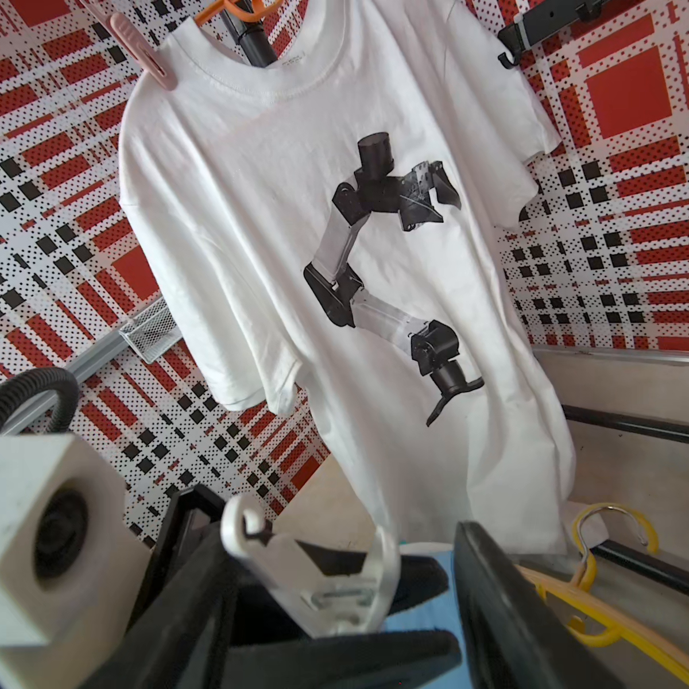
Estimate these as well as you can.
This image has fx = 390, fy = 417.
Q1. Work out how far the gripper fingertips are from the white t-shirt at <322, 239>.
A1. approx. 34.4 cm

